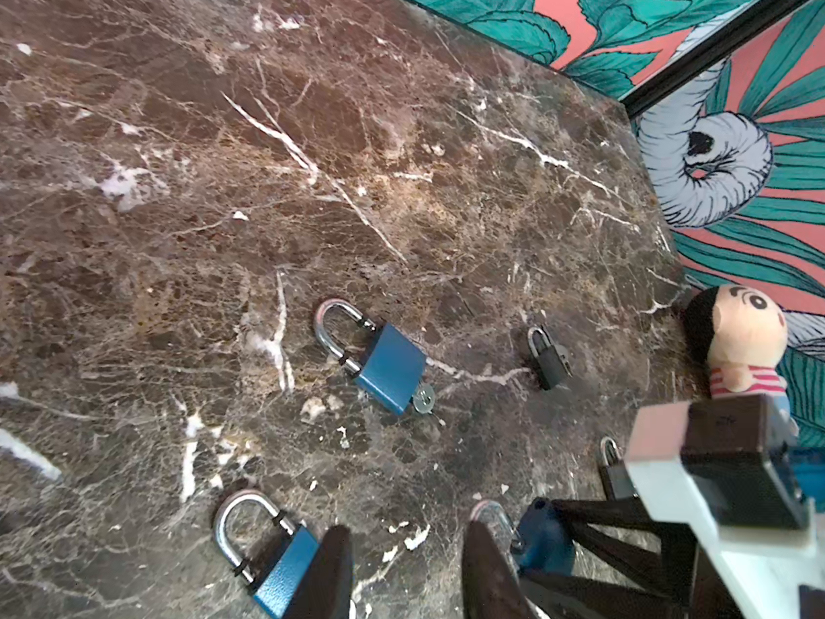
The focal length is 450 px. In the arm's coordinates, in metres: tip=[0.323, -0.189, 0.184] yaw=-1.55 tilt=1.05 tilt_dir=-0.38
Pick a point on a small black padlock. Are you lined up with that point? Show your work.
Small black padlock: at (550, 356)
Spot straight below the gripper: (195, 538)
Gap right in the image ~ 0.273 m
Gap up in the image ~ 0.131 m
Image right, in the arm's axes = (cos(yaw), sin(yaw)) = (cos(-1.55), sin(-1.55)) = (0.021, -1.000)
Image up, in the arm's axes = (-sin(yaw), cos(yaw)) = (1.000, 0.021)
Move = gap right * image right + gap up * image up = 0.273 * (0.021, -1.000) + 0.131 * (1.000, 0.021) = (0.137, -0.270) m
Target = tip + move = (0.323, -0.189) + (0.137, -0.270) = (0.460, -0.459) m
Length of the move = sqrt(0.137**2 + (-0.270)**2) = 0.303 m
Lined up (within 0.02 m)? 0.303 >= 0.02, so no
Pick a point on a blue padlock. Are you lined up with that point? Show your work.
Blue padlock: at (389, 370)
Spot straight below the gripper: (195, 538)
Gap right in the image ~ 0.098 m
Gap up in the image ~ 0.090 m
Image right, in the arm's axes = (cos(yaw), sin(yaw)) = (cos(-1.55), sin(-1.55)) = (0.021, -1.000)
Image up, in the arm's axes = (-sin(yaw), cos(yaw)) = (1.000, 0.021)
Move = gap right * image right + gap up * image up = 0.098 * (0.021, -1.000) + 0.090 * (1.000, 0.021) = (0.092, -0.096) m
Target = tip + move = (0.323, -0.189) + (0.092, -0.096) = (0.415, -0.285) m
Length of the move = sqrt(0.092**2 + (-0.096)**2) = 0.133 m
Lined up (within 0.02 m)? 0.133 >= 0.02, so no
